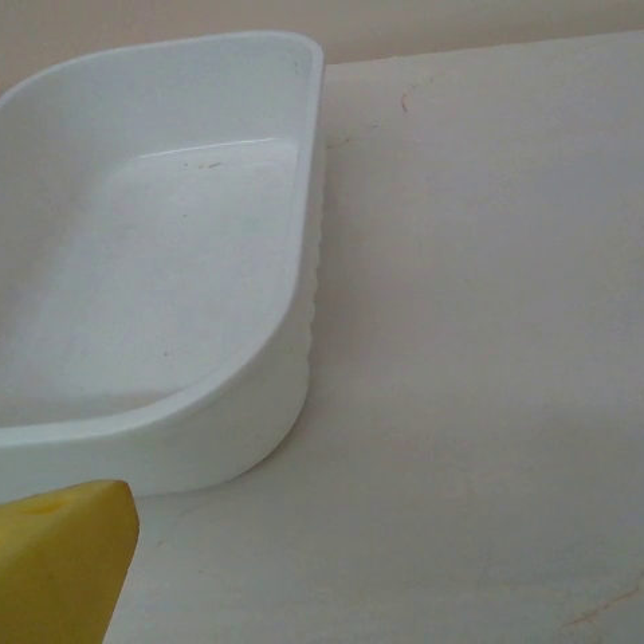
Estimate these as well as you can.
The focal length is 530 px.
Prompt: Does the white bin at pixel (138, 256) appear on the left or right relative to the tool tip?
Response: To center on the white bin at pixel (138, 256), the arm must translate left.

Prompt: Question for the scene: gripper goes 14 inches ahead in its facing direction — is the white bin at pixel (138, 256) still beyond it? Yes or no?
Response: No.

